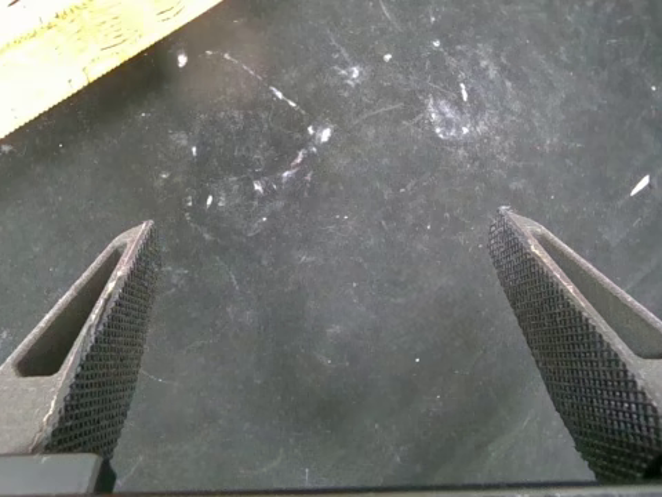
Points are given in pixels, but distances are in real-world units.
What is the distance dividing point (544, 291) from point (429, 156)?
194 millimetres

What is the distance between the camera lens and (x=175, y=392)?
224 millimetres

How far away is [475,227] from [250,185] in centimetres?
14.3

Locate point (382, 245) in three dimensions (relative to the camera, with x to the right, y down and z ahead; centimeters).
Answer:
(3.0, -0.2, 26.8)

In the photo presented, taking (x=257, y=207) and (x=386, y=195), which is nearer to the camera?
(x=257, y=207)

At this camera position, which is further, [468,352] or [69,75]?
[468,352]

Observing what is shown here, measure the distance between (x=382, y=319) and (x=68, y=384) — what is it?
0.208m

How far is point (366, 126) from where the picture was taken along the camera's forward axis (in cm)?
27.3

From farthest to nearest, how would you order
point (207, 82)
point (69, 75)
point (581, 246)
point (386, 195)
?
point (581, 246), point (386, 195), point (207, 82), point (69, 75)

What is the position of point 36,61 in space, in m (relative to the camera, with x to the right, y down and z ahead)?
(-0.128, -0.081, 0.181)

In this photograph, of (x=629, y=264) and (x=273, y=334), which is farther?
(x=629, y=264)

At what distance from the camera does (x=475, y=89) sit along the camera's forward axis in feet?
0.983

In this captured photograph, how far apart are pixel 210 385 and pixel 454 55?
25.4 centimetres

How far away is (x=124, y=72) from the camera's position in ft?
0.758

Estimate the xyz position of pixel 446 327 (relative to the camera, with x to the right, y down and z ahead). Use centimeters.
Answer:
(6.8, 4.8, 27.5)

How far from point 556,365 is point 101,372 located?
0.093m

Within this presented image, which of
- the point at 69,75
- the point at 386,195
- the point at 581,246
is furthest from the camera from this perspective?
the point at 581,246

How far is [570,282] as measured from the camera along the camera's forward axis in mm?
98

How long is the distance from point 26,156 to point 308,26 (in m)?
0.175

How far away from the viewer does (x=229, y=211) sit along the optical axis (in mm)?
242

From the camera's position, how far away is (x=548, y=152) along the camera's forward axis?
1.024 feet

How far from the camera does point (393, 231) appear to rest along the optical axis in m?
0.272

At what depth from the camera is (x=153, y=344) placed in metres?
0.224
